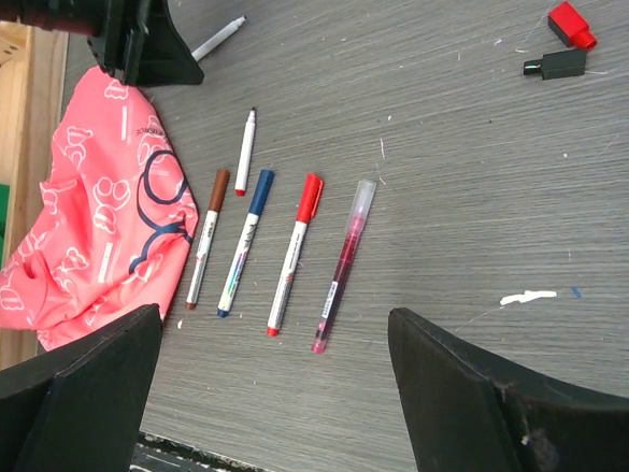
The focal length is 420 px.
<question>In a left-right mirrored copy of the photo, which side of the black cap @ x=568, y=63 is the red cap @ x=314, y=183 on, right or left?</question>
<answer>right</answer>
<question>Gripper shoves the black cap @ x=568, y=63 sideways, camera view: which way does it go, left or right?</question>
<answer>right</answer>
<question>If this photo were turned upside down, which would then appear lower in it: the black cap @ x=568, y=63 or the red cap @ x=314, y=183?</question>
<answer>the black cap</answer>
